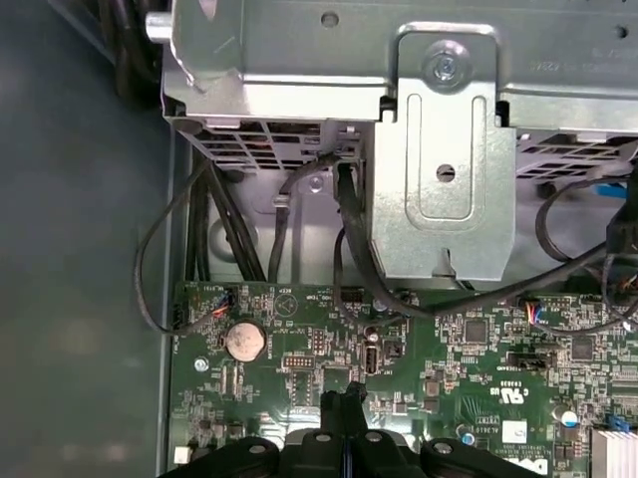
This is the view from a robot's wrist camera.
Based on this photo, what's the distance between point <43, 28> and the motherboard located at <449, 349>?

approximately 21.7 cm

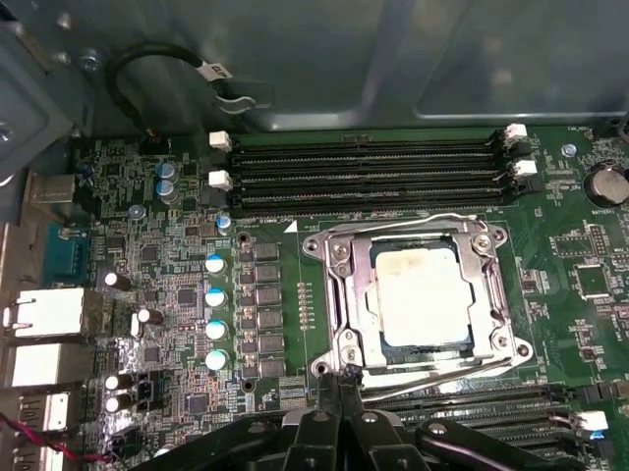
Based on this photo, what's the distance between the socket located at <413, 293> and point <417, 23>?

approximately 11.2 cm

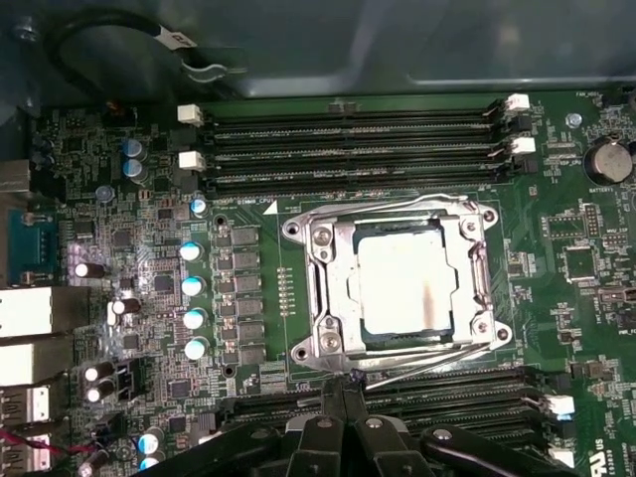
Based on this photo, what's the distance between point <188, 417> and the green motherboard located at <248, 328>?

approximately 4.8 cm

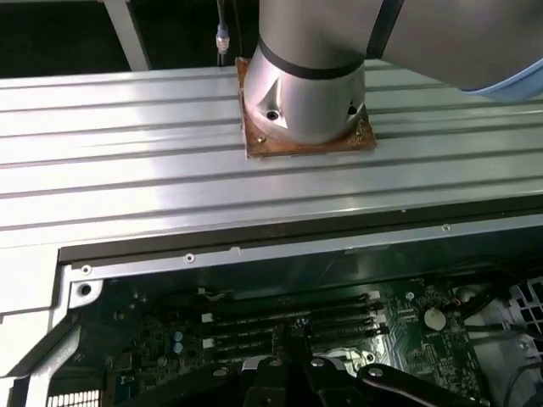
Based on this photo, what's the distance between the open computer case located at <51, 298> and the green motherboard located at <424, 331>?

approximately 29.5 cm

